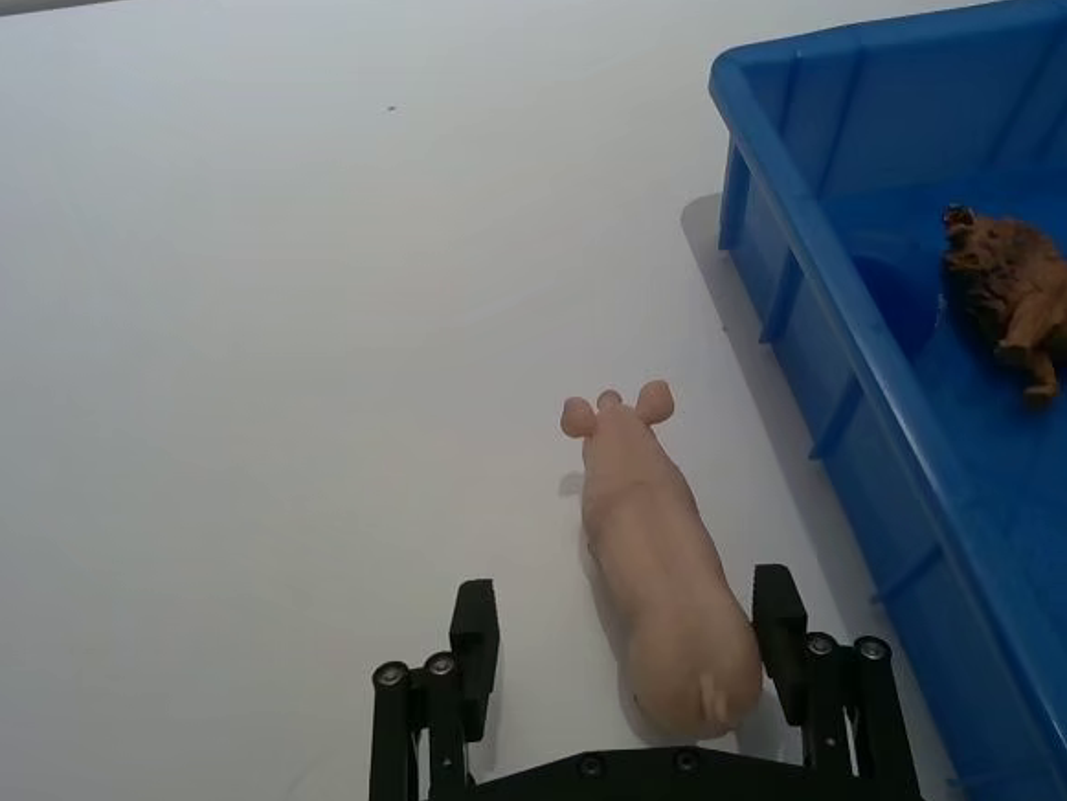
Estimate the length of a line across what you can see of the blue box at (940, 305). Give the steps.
Real size ≈ 21.8 cm
Edges: (940, 13), (940, 728)
Size in pixels = 728 - 13 = 715 px
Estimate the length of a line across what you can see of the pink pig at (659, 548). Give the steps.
Real size ≈ 8.4 cm
Edges: (612, 392), (715, 735)
Size in pixels = √((715 - 612)² + (735 - 392)²) = 358 px
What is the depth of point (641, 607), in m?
0.158
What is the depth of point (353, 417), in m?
0.242
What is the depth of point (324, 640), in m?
0.202
